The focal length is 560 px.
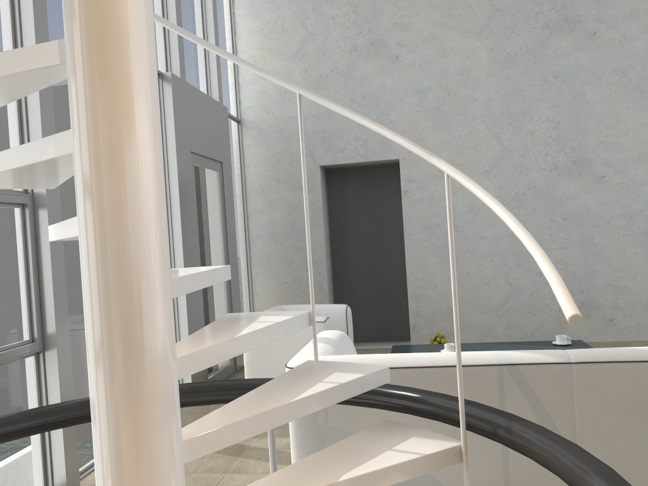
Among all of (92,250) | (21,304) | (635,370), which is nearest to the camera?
(92,250)

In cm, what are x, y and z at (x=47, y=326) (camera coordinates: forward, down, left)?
(295, 44, 145)

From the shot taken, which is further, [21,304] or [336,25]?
[336,25]

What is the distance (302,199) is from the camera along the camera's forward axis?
6.42 meters

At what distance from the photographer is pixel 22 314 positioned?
2.86 metres

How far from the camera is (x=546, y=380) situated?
2447 mm

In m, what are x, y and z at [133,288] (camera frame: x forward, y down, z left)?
(1.24, 0.10, 0.42)

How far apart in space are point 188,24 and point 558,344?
13.9ft

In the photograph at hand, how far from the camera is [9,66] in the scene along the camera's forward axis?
138 cm

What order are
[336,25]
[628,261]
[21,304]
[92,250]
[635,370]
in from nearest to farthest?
[92,250] → [635,370] → [21,304] → [628,261] → [336,25]

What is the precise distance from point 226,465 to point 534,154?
4505mm

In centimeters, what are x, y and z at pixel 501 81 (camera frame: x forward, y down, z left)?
(602, -173, -190)

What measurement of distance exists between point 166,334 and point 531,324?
214 inches

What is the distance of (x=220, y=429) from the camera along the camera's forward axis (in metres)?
1.50

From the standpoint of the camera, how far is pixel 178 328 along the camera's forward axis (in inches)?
180

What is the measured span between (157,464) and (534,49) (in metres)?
5.95

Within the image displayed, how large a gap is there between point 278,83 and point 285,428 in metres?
2.48

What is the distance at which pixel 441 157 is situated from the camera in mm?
6149

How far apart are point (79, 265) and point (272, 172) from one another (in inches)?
133

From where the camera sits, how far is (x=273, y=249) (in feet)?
21.3

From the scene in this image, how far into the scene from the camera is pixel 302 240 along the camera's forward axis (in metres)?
6.44

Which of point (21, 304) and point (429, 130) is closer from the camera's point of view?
point (21, 304)

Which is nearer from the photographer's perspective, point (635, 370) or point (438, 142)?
point (635, 370)
